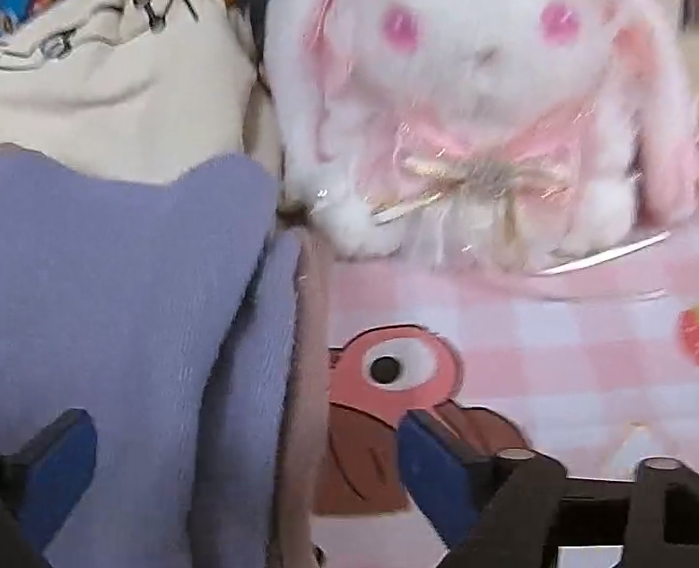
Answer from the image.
<question>Guess how far pixel (576, 284) is from the lens.
A. 50.6 centimeters
B. 29.4 centimeters</question>
<answer>B.</answer>
<question>From this vantage point, how far off is pixel (136, 392)?
A. 20.0 centimeters
B. 40.9 centimeters</question>
<answer>A.</answer>
<question>which is deeper pixel (448, 355) or pixel (558, 3)
A. pixel (558, 3)
B. pixel (448, 355)</question>
<answer>B.</answer>
<question>Depth reading at pixel (516, 250)?
A. 29.4 centimeters
B. 19.9 centimeters</question>
<answer>A.</answer>
